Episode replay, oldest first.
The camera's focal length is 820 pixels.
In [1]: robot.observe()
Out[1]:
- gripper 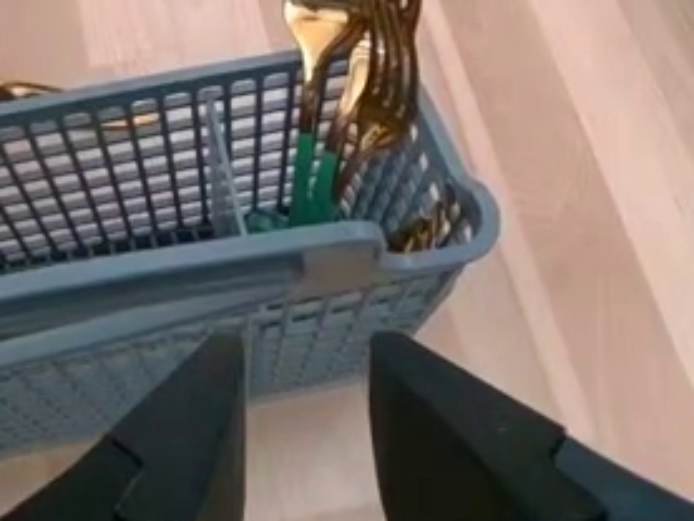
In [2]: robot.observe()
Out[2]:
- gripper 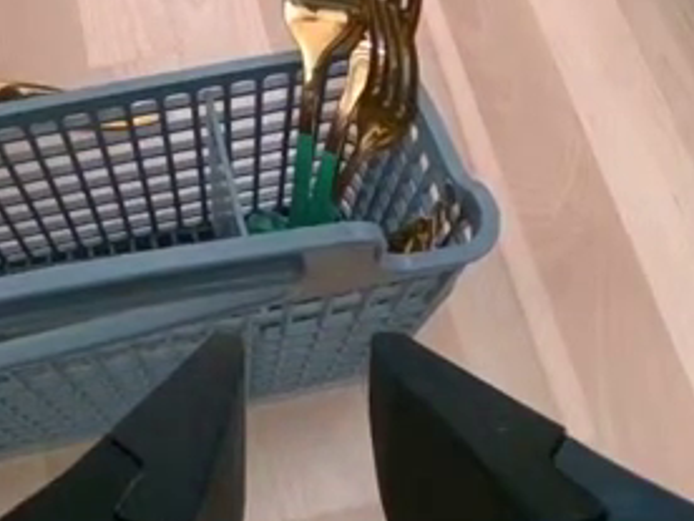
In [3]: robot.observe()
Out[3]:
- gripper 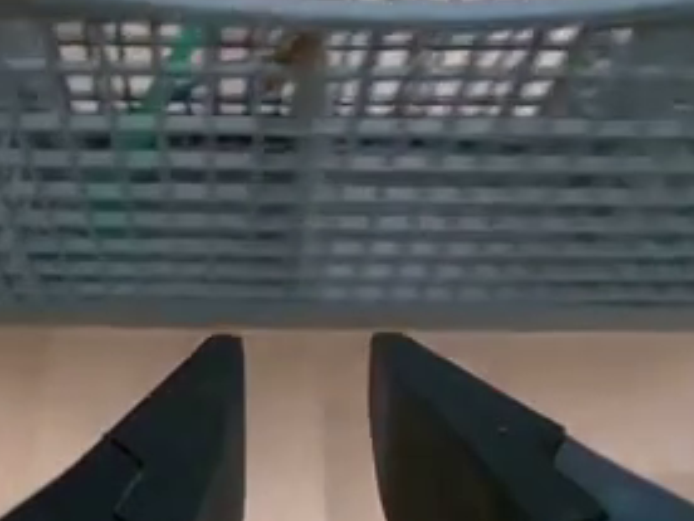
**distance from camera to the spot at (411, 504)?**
about 9.1 centimetres

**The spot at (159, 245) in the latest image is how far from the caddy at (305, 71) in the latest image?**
about 8.5 centimetres

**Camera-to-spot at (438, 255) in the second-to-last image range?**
about 21.2 centimetres

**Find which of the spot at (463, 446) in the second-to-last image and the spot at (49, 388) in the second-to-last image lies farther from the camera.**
the spot at (49, 388) in the second-to-last image

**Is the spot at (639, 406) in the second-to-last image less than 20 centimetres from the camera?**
nope

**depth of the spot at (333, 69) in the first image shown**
about 27.2 centimetres

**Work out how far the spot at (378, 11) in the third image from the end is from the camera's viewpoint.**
about 24.9 centimetres

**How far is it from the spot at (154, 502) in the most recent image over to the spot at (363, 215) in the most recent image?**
about 18.4 centimetres

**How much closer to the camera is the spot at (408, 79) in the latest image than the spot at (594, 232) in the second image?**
21.6 centimetres

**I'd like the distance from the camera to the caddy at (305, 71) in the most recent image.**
about 18.7 centimetres

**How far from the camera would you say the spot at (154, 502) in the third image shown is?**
about 6.3 centimetres

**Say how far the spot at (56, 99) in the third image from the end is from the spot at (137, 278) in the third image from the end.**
about 12.0 centimetres

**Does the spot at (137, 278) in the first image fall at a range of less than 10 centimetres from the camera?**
nope

